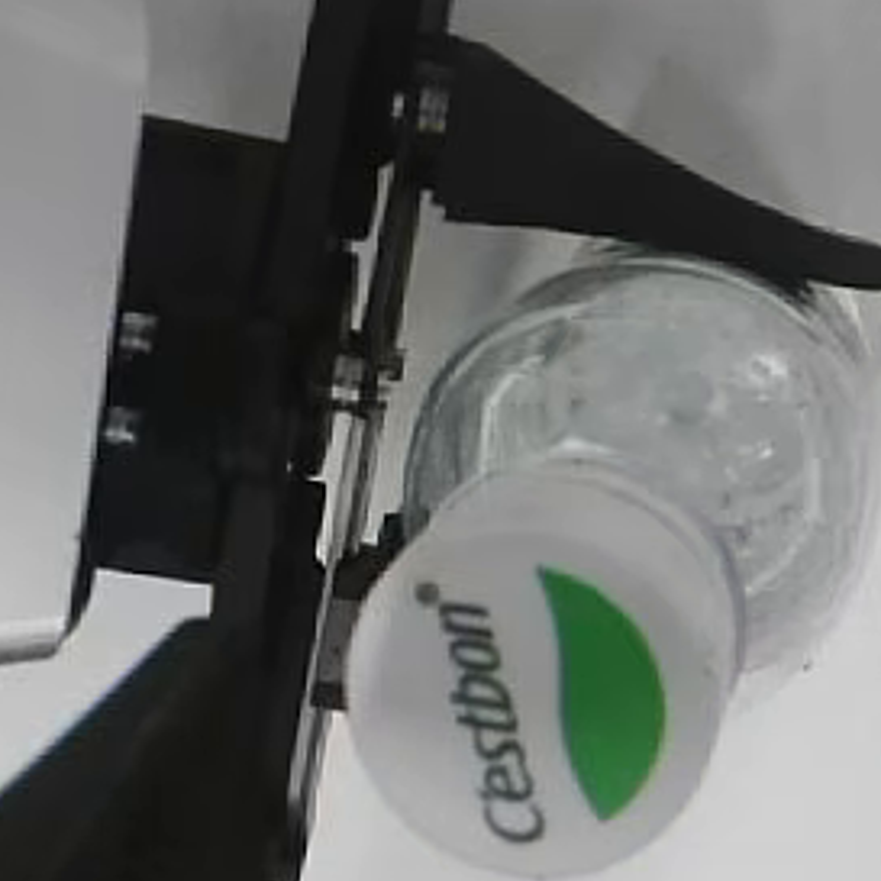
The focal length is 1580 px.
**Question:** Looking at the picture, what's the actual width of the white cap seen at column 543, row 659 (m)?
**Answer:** 0.030

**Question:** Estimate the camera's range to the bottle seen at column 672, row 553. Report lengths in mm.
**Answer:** 129

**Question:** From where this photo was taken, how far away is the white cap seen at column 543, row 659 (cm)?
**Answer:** 12.6

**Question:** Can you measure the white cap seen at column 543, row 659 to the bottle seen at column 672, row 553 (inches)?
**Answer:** 0.5

